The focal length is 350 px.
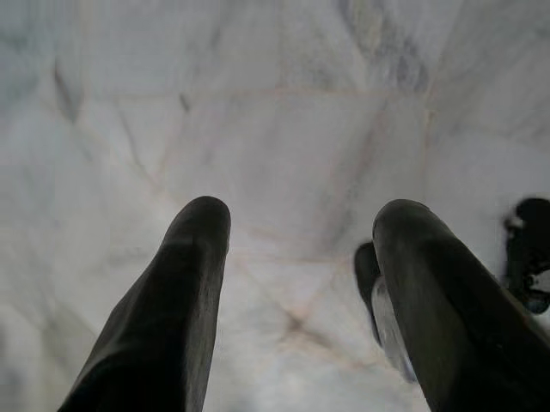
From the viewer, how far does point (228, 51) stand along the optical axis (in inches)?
24.35

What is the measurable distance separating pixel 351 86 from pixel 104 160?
47.0 cm

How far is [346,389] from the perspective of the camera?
0.626 meters

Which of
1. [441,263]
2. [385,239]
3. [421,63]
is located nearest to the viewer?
[441,263]

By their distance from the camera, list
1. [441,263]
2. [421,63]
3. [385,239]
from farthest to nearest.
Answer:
[421,63]
[385,239]
[441,263]

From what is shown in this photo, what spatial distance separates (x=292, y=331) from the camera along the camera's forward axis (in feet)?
2.064

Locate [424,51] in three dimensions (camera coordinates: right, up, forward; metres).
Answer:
(0.245, 0.257, 0.589)

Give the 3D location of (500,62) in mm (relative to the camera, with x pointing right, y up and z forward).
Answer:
(369, 237, 581)

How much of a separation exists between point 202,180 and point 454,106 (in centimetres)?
45.0

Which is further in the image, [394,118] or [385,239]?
[394,118]

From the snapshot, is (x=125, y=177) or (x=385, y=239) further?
(x=125, y=177)

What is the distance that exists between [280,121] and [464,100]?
310 mm

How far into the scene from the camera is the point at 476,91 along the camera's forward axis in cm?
58.5

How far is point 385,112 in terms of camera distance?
598 millimetres

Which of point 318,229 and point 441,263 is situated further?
point 318,229

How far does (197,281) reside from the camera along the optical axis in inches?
2.62

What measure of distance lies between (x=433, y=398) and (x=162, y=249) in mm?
64

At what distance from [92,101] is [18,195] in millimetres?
270

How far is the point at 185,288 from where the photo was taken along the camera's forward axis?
0.064m

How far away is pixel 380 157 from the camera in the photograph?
0.602 meters

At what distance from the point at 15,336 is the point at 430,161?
93.7 centimetres

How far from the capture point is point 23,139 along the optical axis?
0.707m

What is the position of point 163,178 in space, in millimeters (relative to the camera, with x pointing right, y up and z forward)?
(-208, 49, 643)
